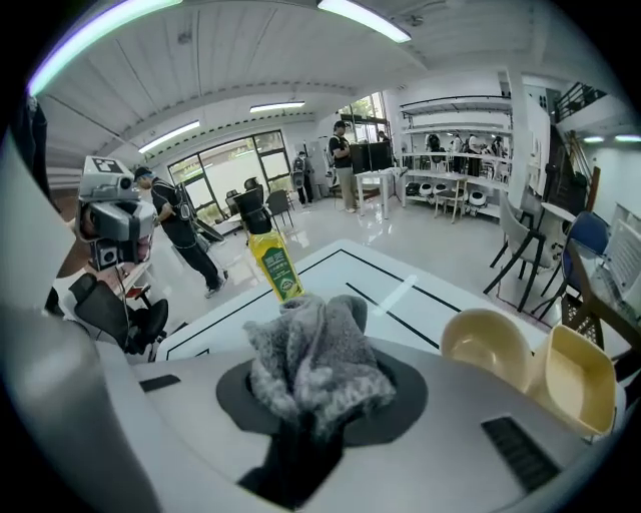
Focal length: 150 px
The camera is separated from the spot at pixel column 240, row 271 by 2167 millimetres.
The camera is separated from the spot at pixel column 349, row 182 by 2637 millimetres.
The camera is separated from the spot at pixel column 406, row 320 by 201 millimetres.
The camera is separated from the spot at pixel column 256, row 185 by 2313 millimetres.
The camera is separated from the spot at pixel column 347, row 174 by 2504 millimetres.
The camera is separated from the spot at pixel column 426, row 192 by 2521 millimetres.
